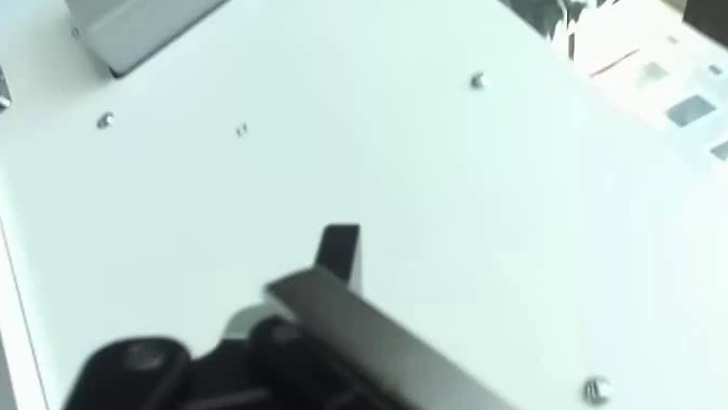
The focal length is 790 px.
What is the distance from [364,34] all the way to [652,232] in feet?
0.564

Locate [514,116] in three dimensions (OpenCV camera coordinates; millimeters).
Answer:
(60, -35, 311)

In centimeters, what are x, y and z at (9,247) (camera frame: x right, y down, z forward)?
(-16.8, 1.9, 39.6)

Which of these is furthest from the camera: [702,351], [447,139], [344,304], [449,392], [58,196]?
[58,196]

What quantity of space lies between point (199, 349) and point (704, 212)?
0.635ft

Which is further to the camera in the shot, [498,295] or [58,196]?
[58,196]

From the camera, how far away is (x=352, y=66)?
363 millimetres

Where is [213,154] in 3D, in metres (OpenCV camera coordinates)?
(-0.069, -0.024, 0.370)

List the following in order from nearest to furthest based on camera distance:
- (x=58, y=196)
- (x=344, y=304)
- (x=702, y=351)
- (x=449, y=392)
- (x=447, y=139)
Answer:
(x=449, y=392) → (x=344, y=304) → (x=702, y=351) → (x=447, y=139) → (x=58, y=196)

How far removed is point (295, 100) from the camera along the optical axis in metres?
0.367

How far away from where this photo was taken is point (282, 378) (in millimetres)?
106

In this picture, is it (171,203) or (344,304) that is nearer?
(344,304)

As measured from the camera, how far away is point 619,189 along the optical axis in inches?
10.90

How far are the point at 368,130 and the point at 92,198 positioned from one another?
0.143m

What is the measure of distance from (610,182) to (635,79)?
179.0 centimetres

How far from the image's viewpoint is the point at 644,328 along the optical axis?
0.812 feet

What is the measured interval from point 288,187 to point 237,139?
0.148 ft

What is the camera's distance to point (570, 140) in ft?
0.970

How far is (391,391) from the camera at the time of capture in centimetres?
9.2

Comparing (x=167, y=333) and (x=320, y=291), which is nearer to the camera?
(x=320, y=291)

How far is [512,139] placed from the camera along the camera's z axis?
1.003 ft

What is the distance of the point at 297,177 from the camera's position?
1.120 feet

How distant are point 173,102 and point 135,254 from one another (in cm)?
8.5
